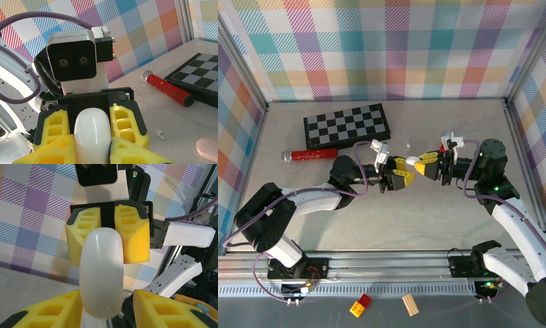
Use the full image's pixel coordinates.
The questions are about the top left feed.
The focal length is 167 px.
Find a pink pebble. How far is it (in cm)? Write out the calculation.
Pixel: (210, 149)
Endpoints: (210, 160), (214, 140)
Size in pixels = √((214 - 210)² + (160 - 140)²) = 20 px
Actual size ≈ 4.3 cm
Distance = focal length · actual size / size in pixels = 167 · 4.3 / 20 = 35.9 cm
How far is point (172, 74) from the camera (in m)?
0.57
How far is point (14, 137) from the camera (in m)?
0.79
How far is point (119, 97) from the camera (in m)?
0.16
